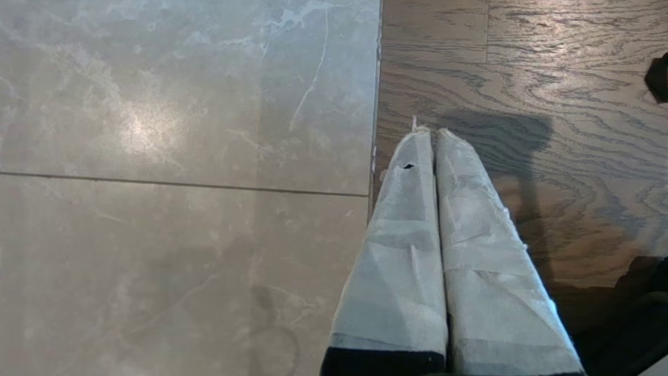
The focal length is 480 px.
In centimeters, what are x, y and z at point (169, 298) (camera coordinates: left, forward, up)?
(19.1, 60.3, -13.1)

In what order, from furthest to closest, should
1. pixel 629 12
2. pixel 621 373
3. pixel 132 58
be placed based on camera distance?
pixel 132 58, pixel 629 12, pixel 621 373

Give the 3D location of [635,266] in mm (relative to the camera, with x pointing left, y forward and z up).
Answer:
(-357, 527, -93)

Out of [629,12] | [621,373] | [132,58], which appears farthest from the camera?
[132,58]

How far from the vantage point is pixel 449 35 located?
53.5cm

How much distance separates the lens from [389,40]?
545 millimetres

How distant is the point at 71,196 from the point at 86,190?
21mm

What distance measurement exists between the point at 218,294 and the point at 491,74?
41.1cm

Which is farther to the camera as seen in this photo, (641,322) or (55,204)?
(55,204)

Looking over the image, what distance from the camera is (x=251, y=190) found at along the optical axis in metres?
0.577

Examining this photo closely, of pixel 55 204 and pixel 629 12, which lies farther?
pixel 55 204

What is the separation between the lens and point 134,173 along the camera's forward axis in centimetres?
59.7

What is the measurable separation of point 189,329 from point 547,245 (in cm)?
43.7

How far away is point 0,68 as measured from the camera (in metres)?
0.616

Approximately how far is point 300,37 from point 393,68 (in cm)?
11.4

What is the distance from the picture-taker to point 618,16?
50.4 centimetres

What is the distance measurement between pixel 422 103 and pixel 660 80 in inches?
10.81

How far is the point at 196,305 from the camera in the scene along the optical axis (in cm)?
59.8

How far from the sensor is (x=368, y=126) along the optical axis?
0.555 metres

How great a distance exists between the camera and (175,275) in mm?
599

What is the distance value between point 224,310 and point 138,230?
5.51 inches

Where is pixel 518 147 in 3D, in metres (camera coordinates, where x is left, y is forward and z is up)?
(-0.218, 0.535, 0.047)

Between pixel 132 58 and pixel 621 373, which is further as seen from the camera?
pixel 132 58
